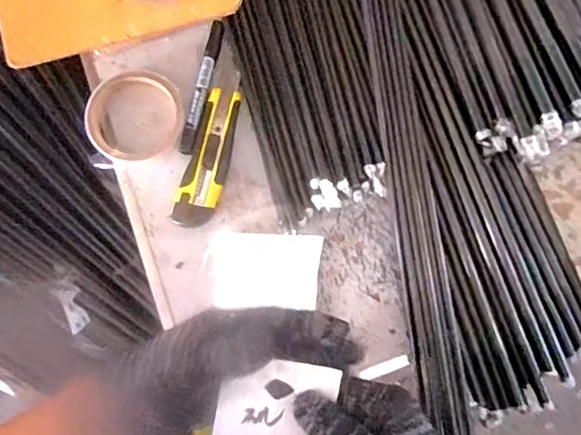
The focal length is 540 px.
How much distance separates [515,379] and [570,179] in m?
0.203

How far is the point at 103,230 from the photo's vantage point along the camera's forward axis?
0.935 meters

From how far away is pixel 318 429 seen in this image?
33.5 centimetres

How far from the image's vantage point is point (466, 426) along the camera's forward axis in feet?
1.473

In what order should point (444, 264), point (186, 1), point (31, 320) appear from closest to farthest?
point (186, 1)
point (444, 264)
point (31, 320)

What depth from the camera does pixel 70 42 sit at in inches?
16.43

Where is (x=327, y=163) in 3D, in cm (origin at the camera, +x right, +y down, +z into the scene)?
(3.3, -5.0, 49.4)

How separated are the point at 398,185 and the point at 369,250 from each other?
2.62 inches

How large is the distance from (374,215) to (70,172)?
566 millimetres

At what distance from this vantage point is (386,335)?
494 millimetres

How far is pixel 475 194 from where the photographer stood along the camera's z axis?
49.6 centimetres

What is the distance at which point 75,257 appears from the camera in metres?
0.925

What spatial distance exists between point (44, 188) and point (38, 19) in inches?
19.23

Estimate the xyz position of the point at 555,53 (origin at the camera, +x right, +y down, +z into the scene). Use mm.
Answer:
(239, -149, 490)

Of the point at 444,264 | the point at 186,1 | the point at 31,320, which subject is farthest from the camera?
the point at 31,320

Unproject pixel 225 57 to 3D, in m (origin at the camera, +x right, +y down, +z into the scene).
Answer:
(-0.066, -0.160, 0.529)

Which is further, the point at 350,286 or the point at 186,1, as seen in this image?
the point at 350,286

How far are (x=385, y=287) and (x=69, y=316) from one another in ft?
2.164

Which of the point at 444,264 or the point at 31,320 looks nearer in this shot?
the point at 444,264

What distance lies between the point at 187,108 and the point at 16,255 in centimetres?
51.7

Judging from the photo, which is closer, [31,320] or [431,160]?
[431,160]

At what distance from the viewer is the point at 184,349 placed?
1.121ft

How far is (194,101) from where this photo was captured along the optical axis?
514 millimetres
